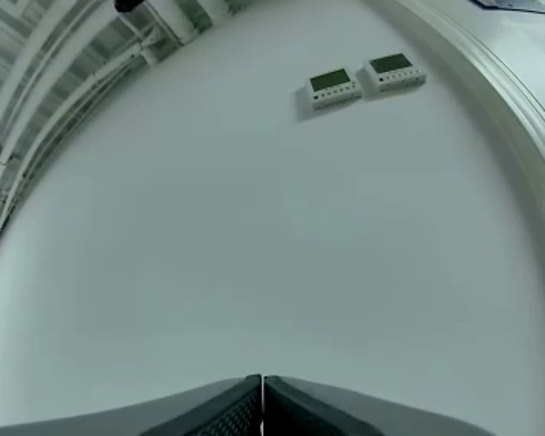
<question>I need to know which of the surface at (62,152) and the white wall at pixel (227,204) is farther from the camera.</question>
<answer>the surface at (62,152)</answer>
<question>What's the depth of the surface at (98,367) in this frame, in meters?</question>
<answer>0.340 meters</answer>
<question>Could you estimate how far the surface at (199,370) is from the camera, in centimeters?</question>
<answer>26.2 centimeters</answer>
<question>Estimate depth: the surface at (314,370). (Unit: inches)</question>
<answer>8.5 inches</answer>
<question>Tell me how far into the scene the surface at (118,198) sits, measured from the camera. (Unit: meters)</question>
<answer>0.547 meters</answer>
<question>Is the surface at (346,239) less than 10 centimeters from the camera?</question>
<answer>no</answer>
